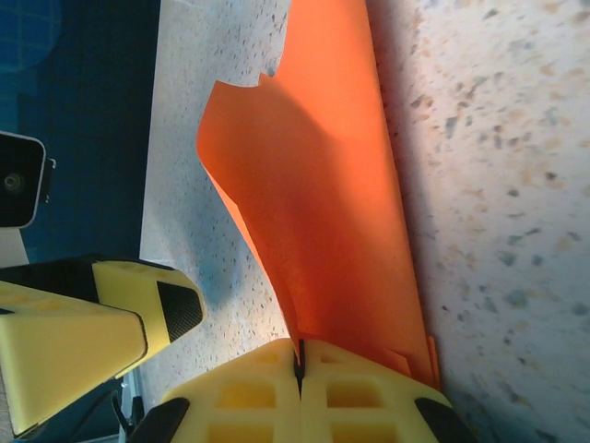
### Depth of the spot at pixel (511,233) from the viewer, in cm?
6.2cm.

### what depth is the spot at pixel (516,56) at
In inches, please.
2.5in.

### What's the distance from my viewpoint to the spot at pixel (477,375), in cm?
6.6cm.

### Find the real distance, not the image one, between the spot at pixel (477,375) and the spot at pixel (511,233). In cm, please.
2.7cm.

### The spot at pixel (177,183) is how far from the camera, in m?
0.321m.

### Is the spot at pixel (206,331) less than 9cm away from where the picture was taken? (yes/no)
No.

